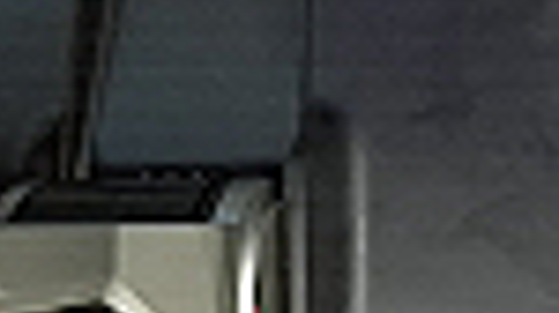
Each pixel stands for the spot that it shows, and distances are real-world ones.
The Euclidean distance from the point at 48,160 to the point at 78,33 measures 0.103 m.
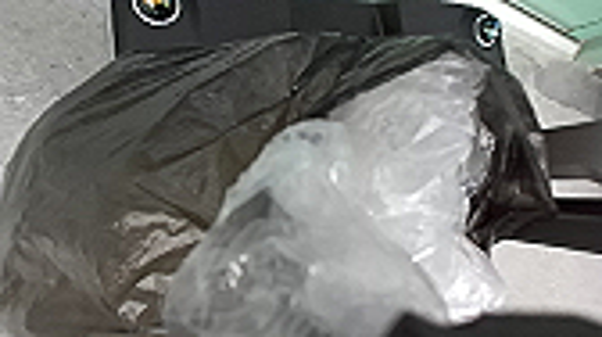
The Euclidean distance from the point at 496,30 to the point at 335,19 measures 0.315 m.
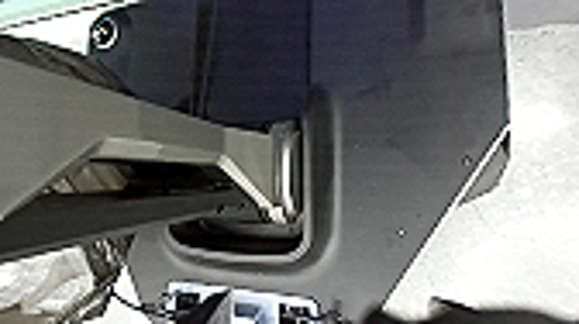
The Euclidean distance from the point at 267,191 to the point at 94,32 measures 0.455 m.
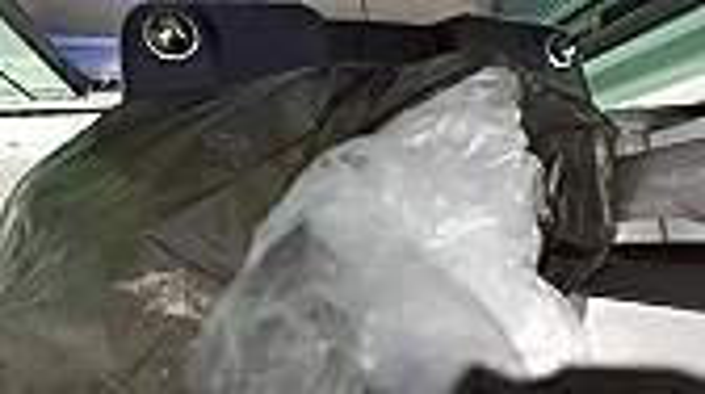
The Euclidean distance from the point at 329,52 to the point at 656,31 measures 0.612 m.
